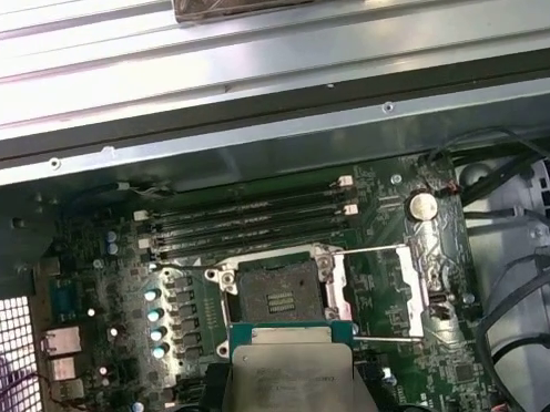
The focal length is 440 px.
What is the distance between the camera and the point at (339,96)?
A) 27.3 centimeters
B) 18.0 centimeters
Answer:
B)
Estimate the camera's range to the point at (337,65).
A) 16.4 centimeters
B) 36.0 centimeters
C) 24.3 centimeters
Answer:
B)
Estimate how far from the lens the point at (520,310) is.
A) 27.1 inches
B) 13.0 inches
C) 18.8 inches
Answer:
B)
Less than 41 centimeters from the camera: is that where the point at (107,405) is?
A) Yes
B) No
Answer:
A)
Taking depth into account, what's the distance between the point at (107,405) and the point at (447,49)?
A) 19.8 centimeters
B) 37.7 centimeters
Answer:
B)
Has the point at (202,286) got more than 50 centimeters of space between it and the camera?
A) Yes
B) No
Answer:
B)
